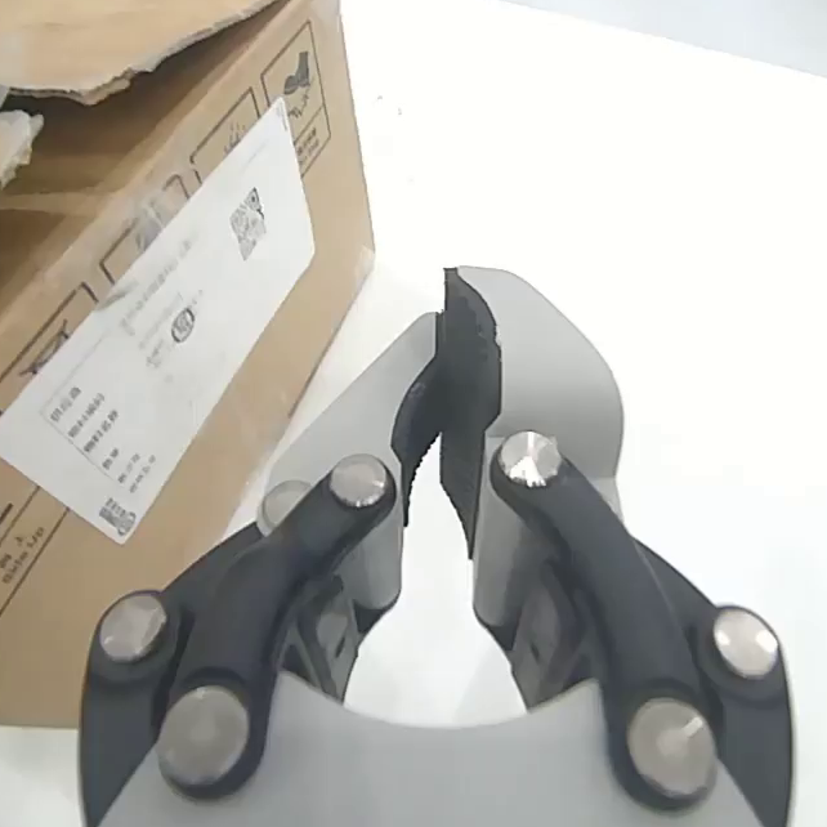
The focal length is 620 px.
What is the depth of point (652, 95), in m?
0.416
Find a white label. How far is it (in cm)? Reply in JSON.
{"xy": [153, 317], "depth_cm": 17.1}
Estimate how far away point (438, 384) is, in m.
0.115
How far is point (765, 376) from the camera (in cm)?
30.0
